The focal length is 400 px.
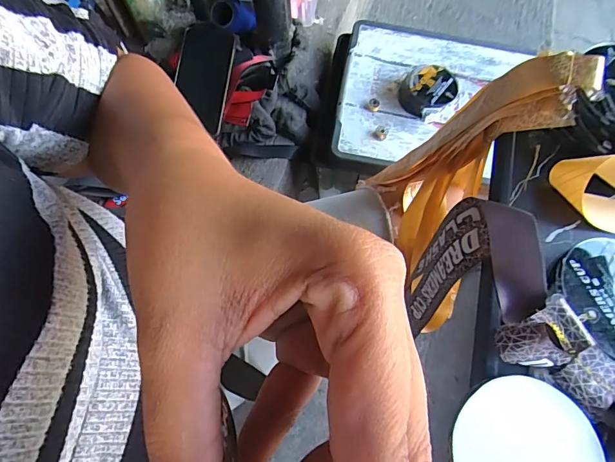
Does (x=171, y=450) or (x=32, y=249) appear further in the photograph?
(x=32, y=249)

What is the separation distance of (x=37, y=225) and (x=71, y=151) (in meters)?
0.089

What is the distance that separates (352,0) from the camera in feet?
2.593

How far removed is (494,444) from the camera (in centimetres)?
19.5

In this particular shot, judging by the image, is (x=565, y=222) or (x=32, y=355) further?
(x=565, y=222)

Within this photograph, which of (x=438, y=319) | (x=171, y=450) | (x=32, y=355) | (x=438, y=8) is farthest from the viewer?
(x=438, y=8)

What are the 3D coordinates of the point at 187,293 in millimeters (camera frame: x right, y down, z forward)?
(-31, 16, 104)

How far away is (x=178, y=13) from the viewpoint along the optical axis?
746 mm

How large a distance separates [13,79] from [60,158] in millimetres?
72

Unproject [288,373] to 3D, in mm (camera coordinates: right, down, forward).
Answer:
(-6, 47, 134)

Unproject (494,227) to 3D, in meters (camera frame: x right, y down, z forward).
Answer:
(0.109, -0.002, 0.235)

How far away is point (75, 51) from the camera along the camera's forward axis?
0.704ft

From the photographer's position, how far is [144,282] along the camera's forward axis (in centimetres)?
10.6

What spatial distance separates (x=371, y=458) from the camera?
7.9 centimetres

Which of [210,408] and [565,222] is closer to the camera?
[210,408]

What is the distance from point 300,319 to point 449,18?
1.071 metres

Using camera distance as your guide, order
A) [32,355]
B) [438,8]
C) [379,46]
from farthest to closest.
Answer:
[438,8] → [379,46] → [32,355]

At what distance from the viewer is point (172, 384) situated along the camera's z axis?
0.320ft

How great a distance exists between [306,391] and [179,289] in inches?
2.23

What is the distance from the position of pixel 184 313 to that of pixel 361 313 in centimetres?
4.6

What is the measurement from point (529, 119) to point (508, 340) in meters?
0.148

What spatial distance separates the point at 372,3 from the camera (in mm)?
956

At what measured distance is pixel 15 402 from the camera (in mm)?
153
